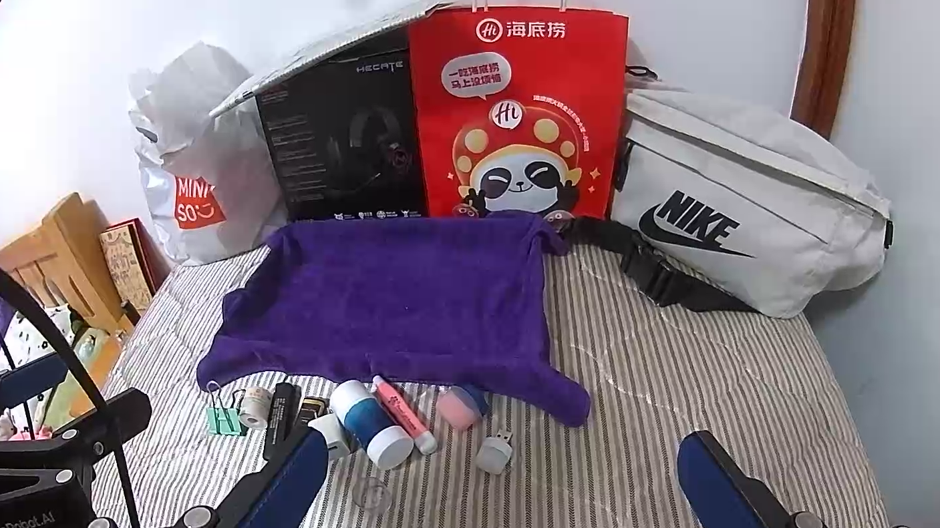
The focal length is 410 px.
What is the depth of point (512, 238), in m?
0.469
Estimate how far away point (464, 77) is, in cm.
38.6
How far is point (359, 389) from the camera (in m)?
0.321
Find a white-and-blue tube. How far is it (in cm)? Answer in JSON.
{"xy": [368, 420], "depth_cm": 29.8}
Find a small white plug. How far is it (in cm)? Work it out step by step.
Position in the image: (496, 452)
Edge pixels: (489, 473), (501, 432)
Span in the image = sqrt((501 - 489)**2 + (473 - 432)**2) = 43 px
Physical span ~ 3.3 cm
Depth = focal length * physical span / span in the image = 410 * 3.3 / 43 = 31.5 cm
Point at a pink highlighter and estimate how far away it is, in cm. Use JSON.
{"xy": [405, 414], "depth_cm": 32.7}
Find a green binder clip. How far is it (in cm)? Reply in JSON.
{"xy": [225, 420], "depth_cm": 31.6}
